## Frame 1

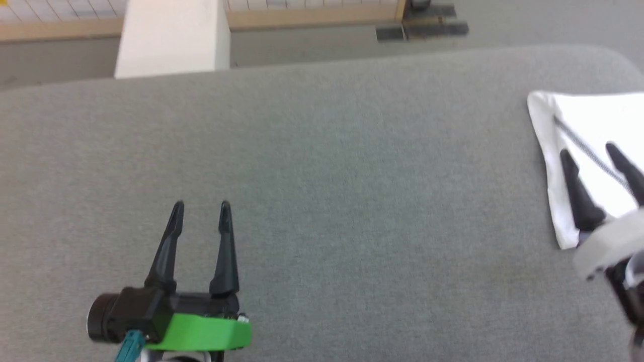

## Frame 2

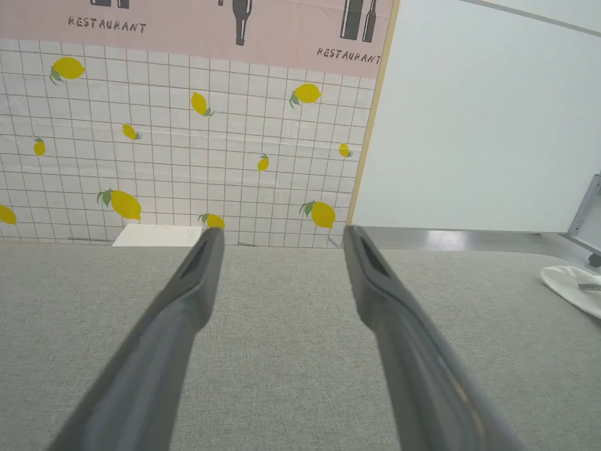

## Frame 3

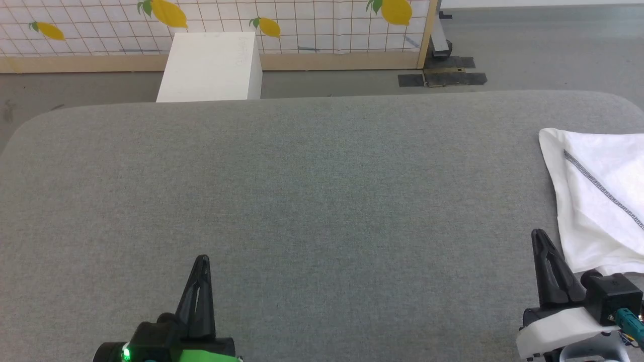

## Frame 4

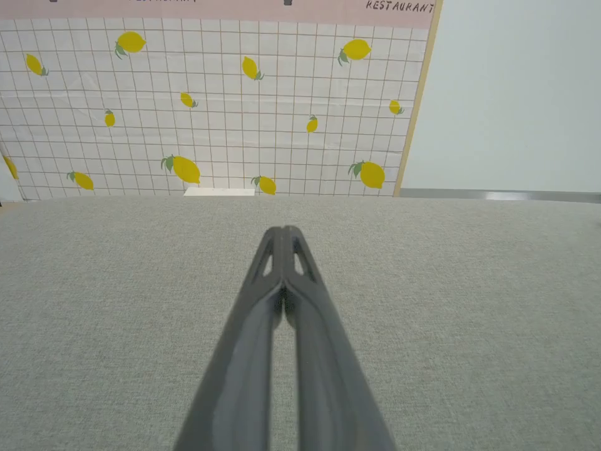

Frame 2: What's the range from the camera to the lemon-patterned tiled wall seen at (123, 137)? 0.763 metres
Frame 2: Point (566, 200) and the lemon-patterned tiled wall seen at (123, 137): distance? 1.763 metres
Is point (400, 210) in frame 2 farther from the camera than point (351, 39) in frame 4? yes
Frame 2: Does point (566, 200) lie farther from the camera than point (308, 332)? yes
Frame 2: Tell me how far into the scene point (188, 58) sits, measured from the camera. 0.714 metres
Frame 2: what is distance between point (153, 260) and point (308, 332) 0.221 metres
